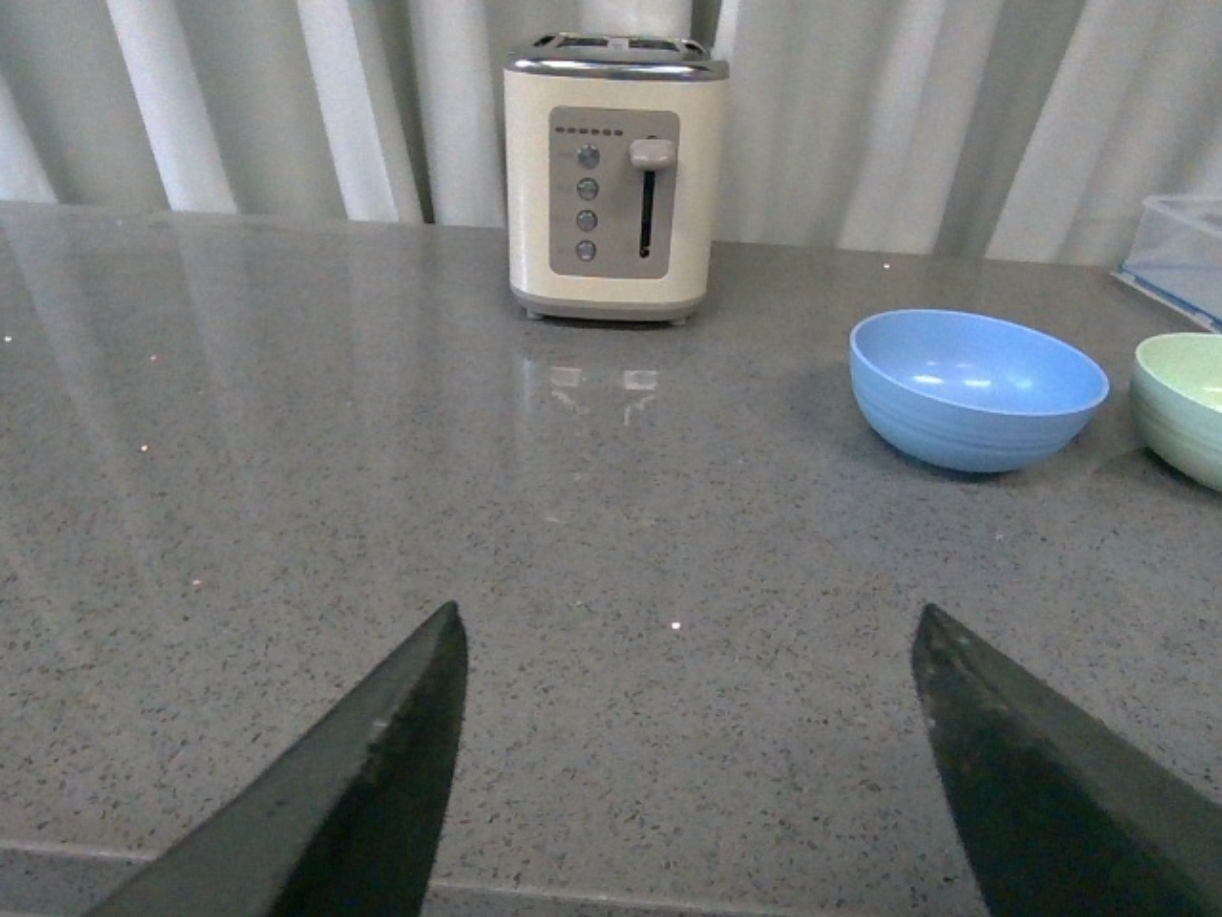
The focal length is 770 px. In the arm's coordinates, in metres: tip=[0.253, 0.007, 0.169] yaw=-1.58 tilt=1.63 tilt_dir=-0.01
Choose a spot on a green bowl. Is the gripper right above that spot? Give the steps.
Green bowl: at (1184, 405)
Spot straight below the gripper: below the image
Gap right in the image ≈ 0.287 m
Gap up in the image ≈ 0.278 m
Image right, in the arm's axes = (cos(yaw), sin(yaw)) = (cos(-1.58), sin(-1.58)) = (-0.009, -1.000)
Image up, in the arm's axes = (-sin(yaw), cos(yaw)) = (1.000, -0.009)
Move = gap right × image right + gap up × image up = 0.287 × (-0.009, -1.000) + 0.278 × (1.000, -0.009) = (0.275, -0.290) m
Goal = tip + move = (0.253, 0.007) + (0.275, -0.290) = (0.528, -0.283) m
Distance to move = √(0.275² + (-0.290)²) = 0.400 m
Lined up (within 0.02 m)? 0.400 ≥ 0.02, so no
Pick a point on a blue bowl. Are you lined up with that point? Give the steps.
Blue bowl: at (974, 388)
Spot straight below the gripper: below the image
Gap right in the image ≈ 0.222 m
Gap up in the image ≈ 0.363 m
Image right, in the arm's axes = (cos(yaw), sin(yaw)) = (cos(-1.58), sin(-1.58)) = (-0.009, -1.000)
Image up, in the arm's axes = (-sin(yaw), cos(yaw)) = (1.000, -0.009)
Move = gap right × image right + gap up × image up = 0.222 × (-0.009, -1.000) + 0.363 × (1.000, -0.009) = (0.361, -0.225) m
Goal = tip + move = (0.253, 0.007) + (0.361, -0.225) = (0.614, -0.218) m
Distance to move = √(0.361² + (-0.225)²) = 0.425 m
Lined up (within 0.02 m)? 0.425 ≥ 0.02, so no
